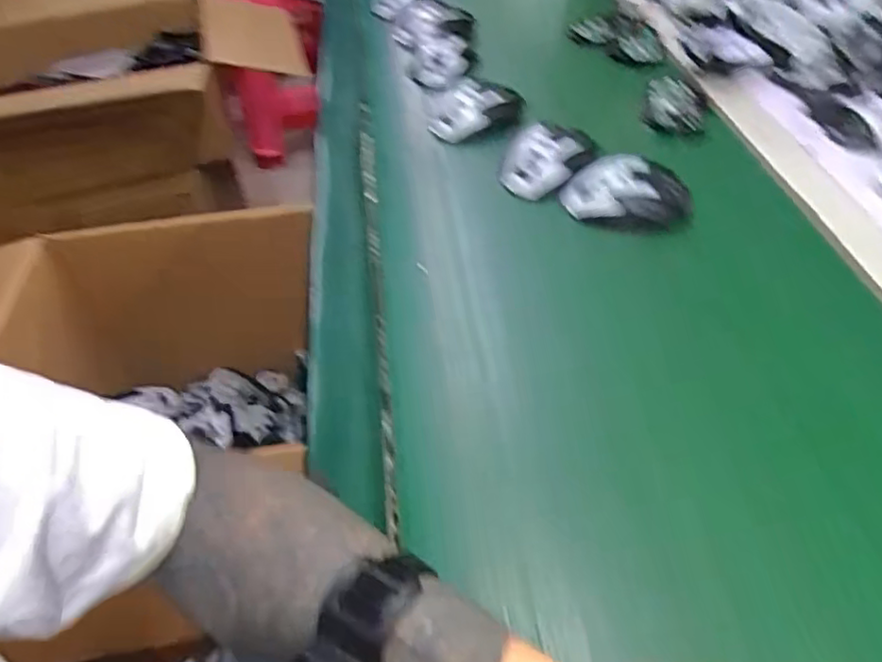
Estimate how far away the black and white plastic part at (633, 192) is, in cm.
61.0
